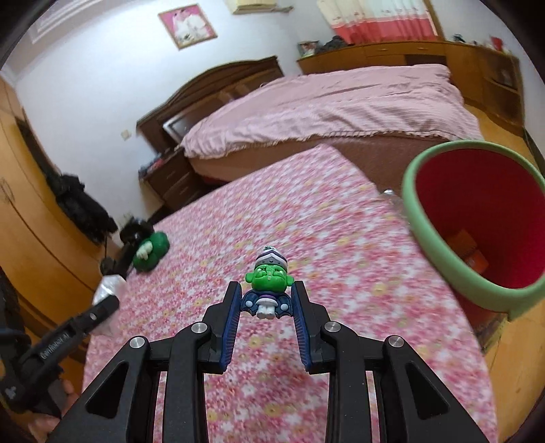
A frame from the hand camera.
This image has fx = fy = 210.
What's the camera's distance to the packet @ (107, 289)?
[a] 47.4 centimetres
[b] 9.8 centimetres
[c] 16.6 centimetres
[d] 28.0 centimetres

c

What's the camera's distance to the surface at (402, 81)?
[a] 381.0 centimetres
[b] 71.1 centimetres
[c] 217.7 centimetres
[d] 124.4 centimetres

b

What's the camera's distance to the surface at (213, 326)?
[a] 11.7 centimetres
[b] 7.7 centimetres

b

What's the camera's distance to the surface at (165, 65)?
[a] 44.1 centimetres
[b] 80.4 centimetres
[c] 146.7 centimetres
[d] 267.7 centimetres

c

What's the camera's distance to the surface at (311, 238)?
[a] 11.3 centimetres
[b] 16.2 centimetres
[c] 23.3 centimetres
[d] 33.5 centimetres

c

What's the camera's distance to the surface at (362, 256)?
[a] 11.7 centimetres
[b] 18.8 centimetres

b

